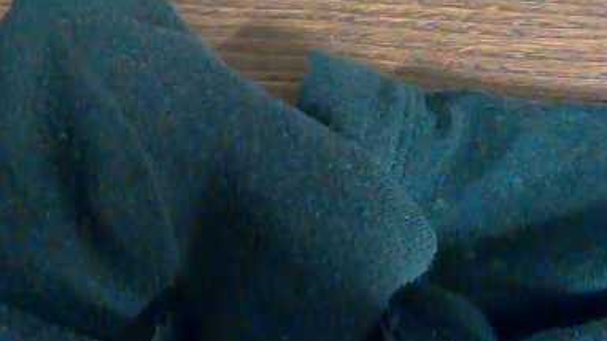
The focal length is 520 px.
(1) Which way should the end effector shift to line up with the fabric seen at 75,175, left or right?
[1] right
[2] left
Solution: 2
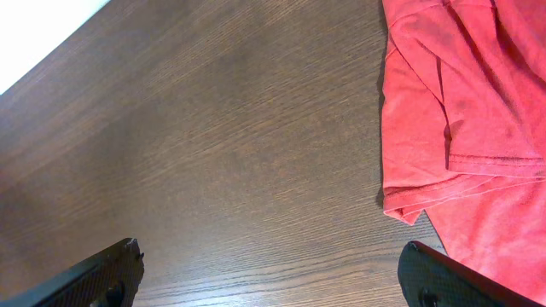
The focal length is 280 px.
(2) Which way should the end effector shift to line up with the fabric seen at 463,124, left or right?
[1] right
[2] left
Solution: 1
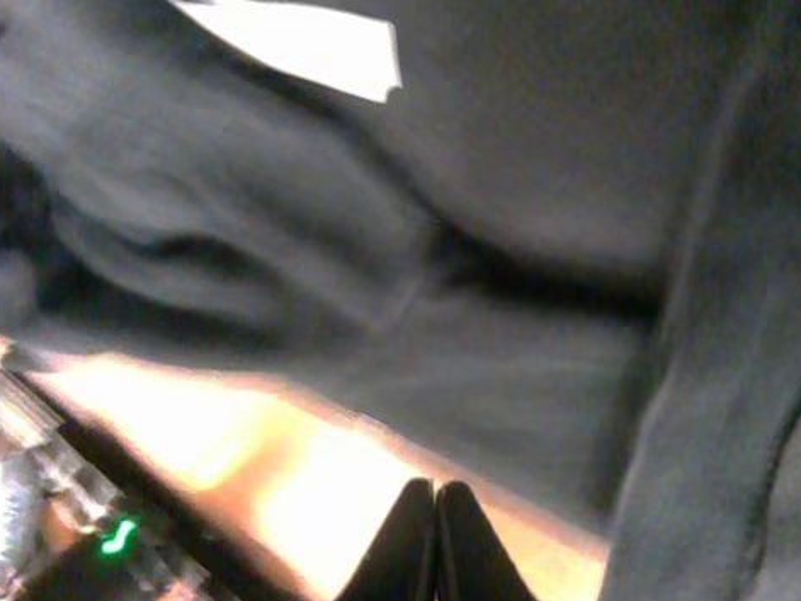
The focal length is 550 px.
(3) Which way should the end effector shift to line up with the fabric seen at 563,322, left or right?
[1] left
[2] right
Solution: 2
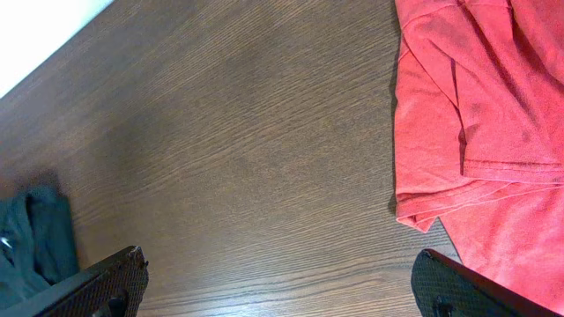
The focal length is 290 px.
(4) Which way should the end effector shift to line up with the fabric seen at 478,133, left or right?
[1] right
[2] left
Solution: 1
